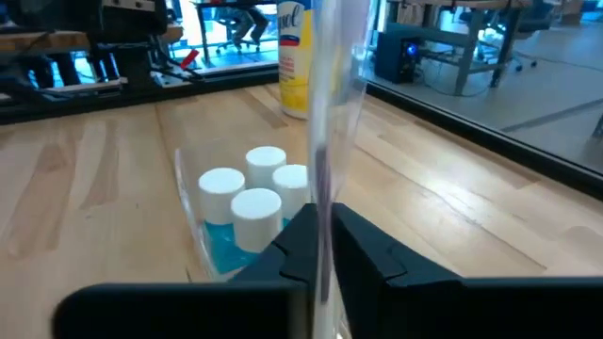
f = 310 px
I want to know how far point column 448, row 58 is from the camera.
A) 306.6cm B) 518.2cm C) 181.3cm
A) 306.6cm
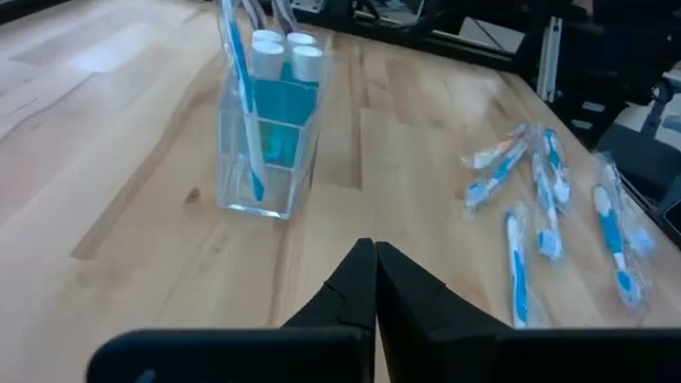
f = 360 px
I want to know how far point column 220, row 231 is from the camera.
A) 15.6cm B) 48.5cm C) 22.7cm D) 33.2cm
C) 22.7cm
